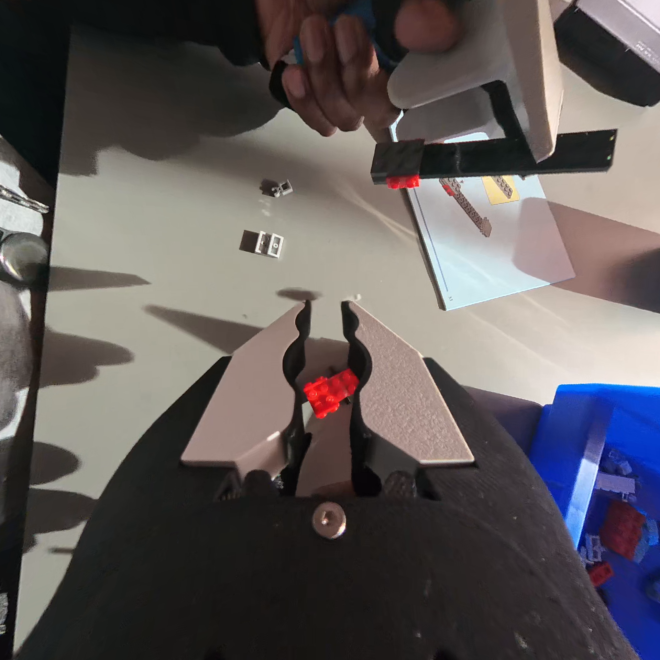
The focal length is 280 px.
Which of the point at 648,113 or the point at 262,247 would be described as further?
the point at 648,113

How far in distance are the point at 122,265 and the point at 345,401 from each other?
6.80 inches

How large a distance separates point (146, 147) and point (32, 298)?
12.5cm

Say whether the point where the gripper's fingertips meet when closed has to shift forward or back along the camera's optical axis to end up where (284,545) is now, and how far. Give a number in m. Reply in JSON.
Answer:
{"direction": "back", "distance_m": 0.106}

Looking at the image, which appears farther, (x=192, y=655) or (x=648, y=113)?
(x=648, y=113)

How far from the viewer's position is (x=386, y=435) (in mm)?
70

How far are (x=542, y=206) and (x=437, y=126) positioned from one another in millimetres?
159

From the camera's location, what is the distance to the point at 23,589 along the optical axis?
147mm

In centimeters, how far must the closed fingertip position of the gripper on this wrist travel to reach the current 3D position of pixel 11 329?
17.6

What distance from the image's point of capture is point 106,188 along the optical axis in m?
0.19

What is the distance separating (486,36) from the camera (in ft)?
0.36

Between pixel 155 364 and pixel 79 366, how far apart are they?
42mm

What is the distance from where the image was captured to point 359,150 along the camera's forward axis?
0.22 meters

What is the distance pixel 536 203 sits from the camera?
0.792 ft

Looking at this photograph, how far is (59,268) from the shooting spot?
0.574ft

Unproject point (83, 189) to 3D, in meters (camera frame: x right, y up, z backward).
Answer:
(-0.165, 0.094, -0.185)

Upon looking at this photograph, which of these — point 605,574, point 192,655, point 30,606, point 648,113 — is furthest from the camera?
point 648,113

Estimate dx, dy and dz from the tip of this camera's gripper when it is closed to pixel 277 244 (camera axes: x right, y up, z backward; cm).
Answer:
(-3.6, 4.6, -4.4)

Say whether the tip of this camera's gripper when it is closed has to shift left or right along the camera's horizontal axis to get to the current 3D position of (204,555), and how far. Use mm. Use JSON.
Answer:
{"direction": "left", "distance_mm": 19}

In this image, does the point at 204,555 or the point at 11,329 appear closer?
the point at 204,555

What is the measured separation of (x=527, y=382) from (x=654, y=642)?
19.3cm

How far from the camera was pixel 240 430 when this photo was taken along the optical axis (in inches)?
2.76

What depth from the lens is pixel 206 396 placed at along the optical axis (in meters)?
0.08

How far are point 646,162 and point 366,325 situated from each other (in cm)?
37.0

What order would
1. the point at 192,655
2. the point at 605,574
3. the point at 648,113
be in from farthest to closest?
the point at 648,113 → the point at 605,574 → the point at 192,655

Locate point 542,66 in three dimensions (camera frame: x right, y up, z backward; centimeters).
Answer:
(7.8, 9.7, -10.2)

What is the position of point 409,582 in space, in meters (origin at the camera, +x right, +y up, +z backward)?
(0.013, -0.040, -0.044)
